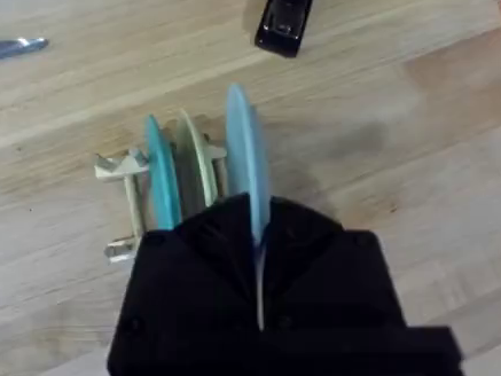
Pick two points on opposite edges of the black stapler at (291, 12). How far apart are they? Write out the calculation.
Actual size ≈ 3.9 cm
Edges: (266, 4), (307, 17)
Size in the image = sqrt((307 - 266)^2 + (17 - 4)^2) = 43 px
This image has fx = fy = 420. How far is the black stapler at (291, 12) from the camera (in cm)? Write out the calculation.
Depth = focal length * actual size / size in the image = 420 * 3.9 / 43 = 38.1 cm
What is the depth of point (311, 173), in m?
0.38
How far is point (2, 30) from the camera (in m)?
0.36
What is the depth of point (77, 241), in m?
0.34
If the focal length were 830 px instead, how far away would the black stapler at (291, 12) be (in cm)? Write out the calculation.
Depth = focal length * actual size / size in the image = 830 * 3.9 / 43 = 75.3 cm
